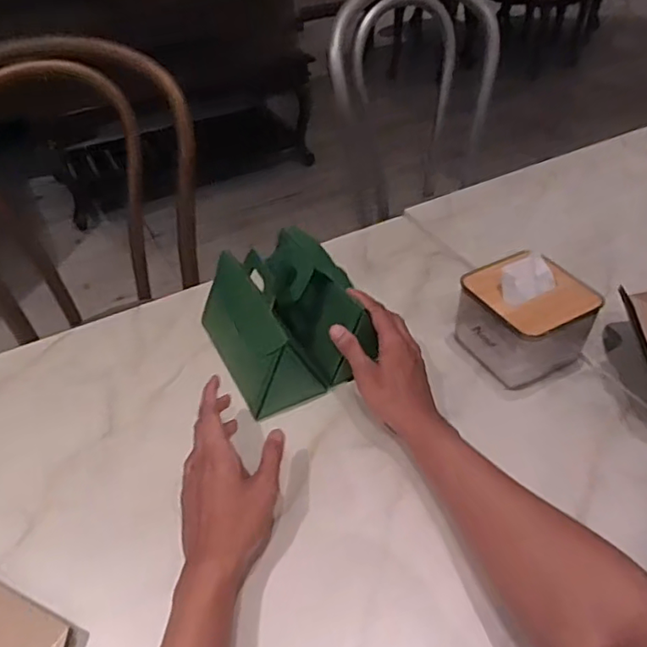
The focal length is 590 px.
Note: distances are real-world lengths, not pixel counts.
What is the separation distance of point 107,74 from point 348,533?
791 millimetres

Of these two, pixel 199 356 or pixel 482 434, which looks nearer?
pixel 482 434

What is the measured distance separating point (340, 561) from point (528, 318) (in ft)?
0.950

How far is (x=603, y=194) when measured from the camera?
2.943ft

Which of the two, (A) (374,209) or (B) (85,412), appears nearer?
(B) (85,412)

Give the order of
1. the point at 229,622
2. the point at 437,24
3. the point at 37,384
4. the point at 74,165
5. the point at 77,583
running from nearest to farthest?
1. the point at 229,622
2. the point at 77,583
3. the point at 37,384
4. the point at 437,24
5. the point at 74,165

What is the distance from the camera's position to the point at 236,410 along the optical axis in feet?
2.004

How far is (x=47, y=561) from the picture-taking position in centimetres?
50.1

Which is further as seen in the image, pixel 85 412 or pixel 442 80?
pixel 442 80

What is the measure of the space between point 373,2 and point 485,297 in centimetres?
71.9

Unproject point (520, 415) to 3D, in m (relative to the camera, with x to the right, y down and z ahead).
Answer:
(0.197, 0.092, 0.588)

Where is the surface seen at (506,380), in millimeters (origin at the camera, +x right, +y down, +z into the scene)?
(194, 61, 623)

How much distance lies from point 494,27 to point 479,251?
23.79 inches

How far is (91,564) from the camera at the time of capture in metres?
0.508

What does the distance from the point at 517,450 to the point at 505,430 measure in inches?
0.94

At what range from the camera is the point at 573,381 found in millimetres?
623

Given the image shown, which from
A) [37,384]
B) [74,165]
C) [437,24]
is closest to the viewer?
[37,384]

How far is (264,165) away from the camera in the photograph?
2334 millimetres

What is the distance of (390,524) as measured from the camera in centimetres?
51.8

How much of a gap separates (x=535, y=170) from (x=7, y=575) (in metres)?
0.880

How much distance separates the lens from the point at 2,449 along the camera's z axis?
576 millimetres

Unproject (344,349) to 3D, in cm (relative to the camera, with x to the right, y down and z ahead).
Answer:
(2.1, 2.6, 58.8)

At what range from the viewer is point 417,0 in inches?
42.77
